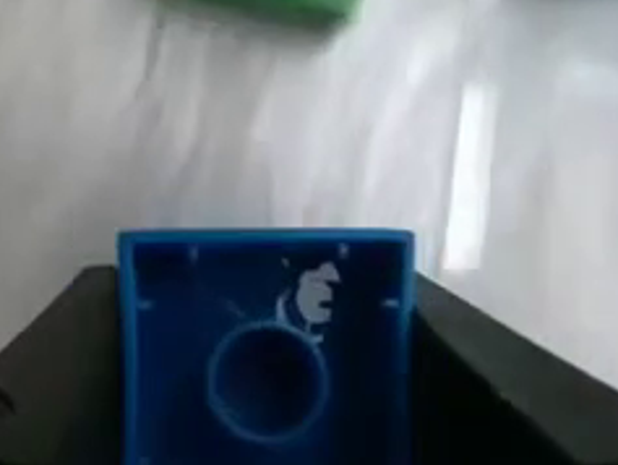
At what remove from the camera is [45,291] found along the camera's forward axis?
0.441 ft

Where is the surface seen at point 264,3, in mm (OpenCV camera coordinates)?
(-7, -36, 135)

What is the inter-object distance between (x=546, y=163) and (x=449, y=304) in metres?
0.056

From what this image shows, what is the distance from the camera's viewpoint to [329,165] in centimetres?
14.2

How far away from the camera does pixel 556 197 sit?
0.148 m

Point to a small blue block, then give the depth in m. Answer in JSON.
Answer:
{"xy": [264, 390], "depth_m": 0.091}

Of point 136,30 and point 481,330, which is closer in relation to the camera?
point 481,330

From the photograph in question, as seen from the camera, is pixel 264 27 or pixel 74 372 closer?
pixel 74 372

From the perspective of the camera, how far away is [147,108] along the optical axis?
137 mm

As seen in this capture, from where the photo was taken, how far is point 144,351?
8.9 cm

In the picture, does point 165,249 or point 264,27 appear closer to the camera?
point 165,249

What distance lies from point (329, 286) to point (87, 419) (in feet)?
0.106

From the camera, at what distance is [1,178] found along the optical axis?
0.437 ft

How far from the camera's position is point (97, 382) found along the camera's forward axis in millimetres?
76

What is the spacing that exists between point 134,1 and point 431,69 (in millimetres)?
51

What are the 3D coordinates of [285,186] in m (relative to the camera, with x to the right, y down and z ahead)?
(-0.004, -0.008, 0.141)

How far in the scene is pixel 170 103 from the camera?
138mm
